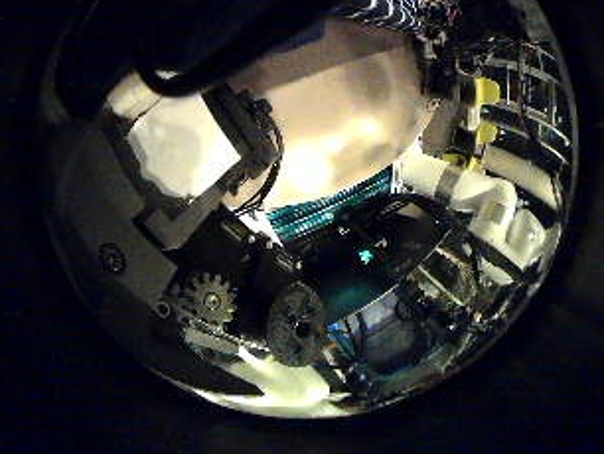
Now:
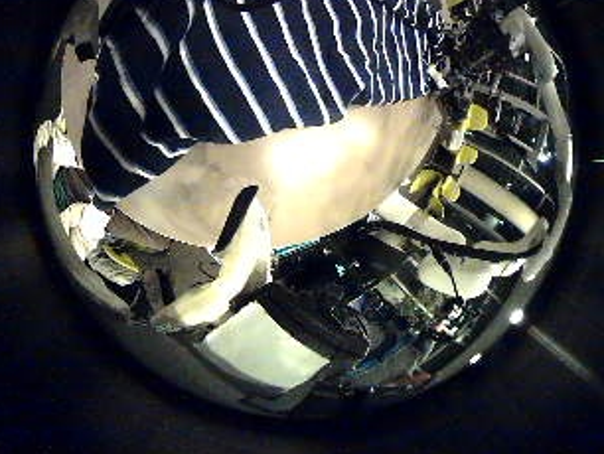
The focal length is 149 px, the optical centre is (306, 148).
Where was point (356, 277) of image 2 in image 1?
[385, 262]
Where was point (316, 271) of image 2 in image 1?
[334, 261]
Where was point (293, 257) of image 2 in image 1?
[300, 243]
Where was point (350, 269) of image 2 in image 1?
[375, 251]
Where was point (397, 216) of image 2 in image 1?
[426, 176]
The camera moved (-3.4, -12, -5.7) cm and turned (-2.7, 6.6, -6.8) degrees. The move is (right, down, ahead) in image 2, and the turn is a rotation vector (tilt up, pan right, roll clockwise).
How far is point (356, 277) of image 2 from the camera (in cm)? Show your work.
Match in image 1: (385, 262)
Lens distortion: too large to triangulate
Estimated depth ≈ 29.6 cm
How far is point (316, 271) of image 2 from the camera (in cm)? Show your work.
Match in image 1: (334, 261)
Lens distortion: too large to triangulate
Estimated depth ≈ 38.4 cm
